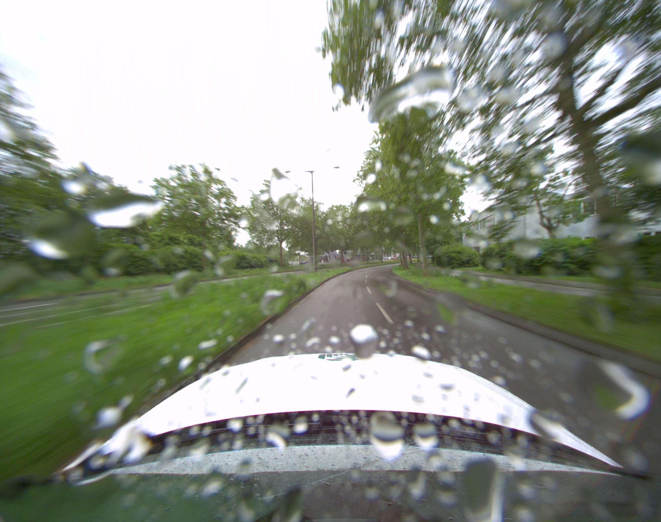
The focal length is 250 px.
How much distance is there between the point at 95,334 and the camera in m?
3.94

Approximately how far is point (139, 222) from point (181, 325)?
37.6 m

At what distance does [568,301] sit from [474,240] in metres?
11.2

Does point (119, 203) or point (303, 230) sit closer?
point (119, 203)

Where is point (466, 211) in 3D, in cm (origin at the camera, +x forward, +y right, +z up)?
(2233, 1184, 424)

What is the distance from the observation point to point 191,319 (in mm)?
4809

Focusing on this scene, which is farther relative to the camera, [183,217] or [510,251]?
[183,217]

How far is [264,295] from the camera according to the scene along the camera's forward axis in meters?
7.98

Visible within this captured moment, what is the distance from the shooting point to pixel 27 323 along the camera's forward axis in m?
4.01

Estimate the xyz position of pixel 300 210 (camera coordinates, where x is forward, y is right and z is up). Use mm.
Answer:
(41459, -5869, 8127)

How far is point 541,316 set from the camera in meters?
5.59

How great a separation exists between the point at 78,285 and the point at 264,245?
2451 centimetres

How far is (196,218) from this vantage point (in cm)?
2318

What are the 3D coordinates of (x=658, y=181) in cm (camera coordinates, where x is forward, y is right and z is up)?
(1291, 1686, 403)

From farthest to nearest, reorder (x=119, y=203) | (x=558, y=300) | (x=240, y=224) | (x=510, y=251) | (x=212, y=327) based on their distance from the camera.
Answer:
1. (x=119, y=203)
2. (x=240, y=224)
3. (x=510, y=251)
4. (x=558, y=300)
5. (x=212, y=327)

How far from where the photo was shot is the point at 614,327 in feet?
15.5

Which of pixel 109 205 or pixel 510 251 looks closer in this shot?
pixel 510 251

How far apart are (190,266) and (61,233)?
14.0 m

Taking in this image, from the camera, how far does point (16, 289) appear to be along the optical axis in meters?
10.7

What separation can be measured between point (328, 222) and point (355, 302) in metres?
43.6

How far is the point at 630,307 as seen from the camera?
491 centimetres

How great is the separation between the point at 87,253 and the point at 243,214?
12362 millimetres

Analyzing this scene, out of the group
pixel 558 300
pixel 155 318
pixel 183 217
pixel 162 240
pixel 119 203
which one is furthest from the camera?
pixel 162 240
